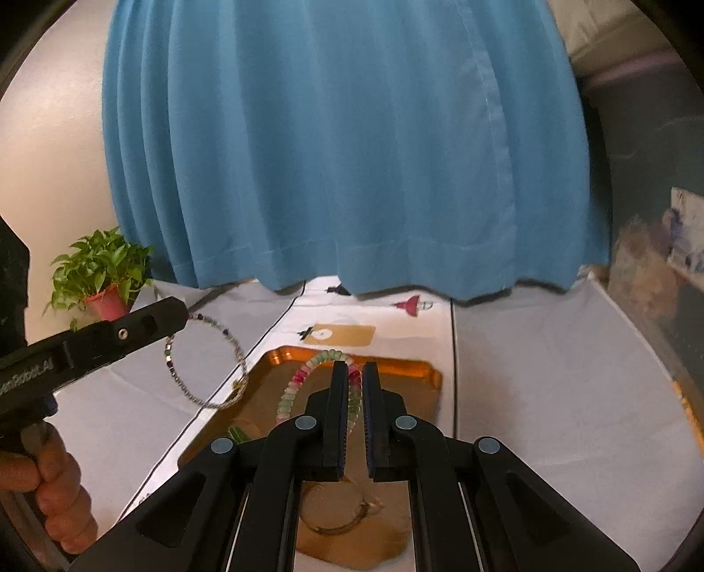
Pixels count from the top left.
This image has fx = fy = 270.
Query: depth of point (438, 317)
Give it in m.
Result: Looks like 0.446m.
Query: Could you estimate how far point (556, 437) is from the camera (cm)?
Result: Close to 19.2cm.
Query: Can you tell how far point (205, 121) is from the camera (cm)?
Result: 48.0cm from the camera.
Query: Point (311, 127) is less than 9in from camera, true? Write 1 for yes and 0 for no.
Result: 0
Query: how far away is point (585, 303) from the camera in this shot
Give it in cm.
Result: The camera is 36.7cm from point (585, 303).
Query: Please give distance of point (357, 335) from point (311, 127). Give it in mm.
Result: ~394mm
